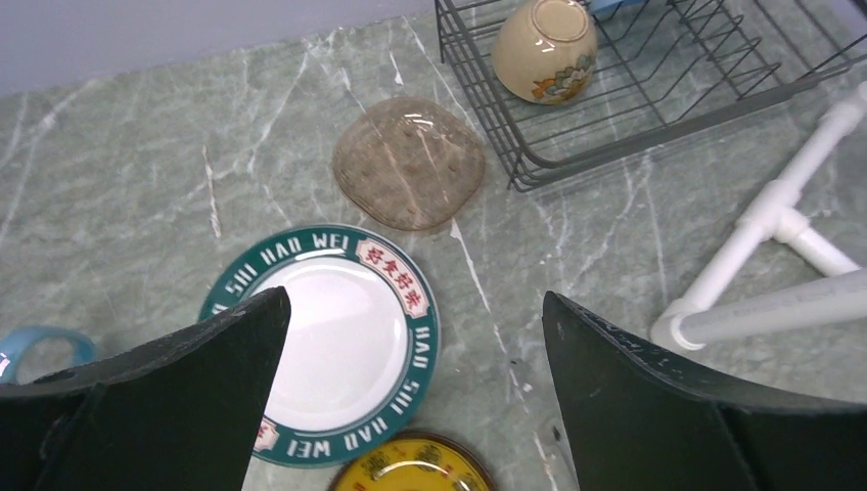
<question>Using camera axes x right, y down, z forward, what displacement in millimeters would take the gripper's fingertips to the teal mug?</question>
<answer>(-270, 42, 149)</answer>
